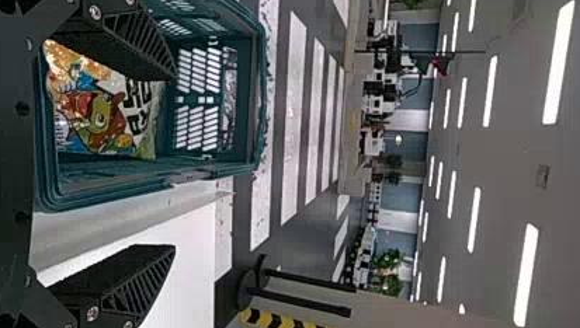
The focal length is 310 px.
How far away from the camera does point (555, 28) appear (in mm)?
3454

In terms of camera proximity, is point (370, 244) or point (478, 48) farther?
point (370, 244)

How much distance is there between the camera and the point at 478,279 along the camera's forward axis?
5.174 meters

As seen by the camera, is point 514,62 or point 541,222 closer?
point 541,222

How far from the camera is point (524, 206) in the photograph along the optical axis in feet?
12.273

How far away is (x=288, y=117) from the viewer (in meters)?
3.245

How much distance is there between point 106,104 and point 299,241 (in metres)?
4.029

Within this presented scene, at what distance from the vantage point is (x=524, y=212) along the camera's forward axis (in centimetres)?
372.4

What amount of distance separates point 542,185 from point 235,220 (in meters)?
3.366

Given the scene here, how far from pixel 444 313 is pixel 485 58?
538.0cm

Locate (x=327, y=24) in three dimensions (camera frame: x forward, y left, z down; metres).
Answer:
(4.549, -0.566, -2.100)

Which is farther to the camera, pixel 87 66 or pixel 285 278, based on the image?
pixel 285 278

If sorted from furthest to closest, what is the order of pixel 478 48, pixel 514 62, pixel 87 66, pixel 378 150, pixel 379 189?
1. pixel 379 189
2. pixel 378 150
3. pixel 478 48
4. pixel 514 62
5. pixel 87 66

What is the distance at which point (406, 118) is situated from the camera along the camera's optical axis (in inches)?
535.77

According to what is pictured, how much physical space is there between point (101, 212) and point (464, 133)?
8.207 m

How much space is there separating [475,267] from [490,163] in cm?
187.9

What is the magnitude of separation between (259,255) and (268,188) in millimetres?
631

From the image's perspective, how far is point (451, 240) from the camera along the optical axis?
7467mm

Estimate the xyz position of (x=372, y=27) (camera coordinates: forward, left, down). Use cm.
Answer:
(809.1, -220.6, -366.1)

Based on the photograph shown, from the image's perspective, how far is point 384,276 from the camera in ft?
34.180

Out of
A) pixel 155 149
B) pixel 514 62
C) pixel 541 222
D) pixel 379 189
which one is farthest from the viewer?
pixel 379 189

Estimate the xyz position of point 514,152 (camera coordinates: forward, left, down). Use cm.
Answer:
(422.4, -312.7, -16.7)

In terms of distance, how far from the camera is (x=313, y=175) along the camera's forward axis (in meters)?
4.559
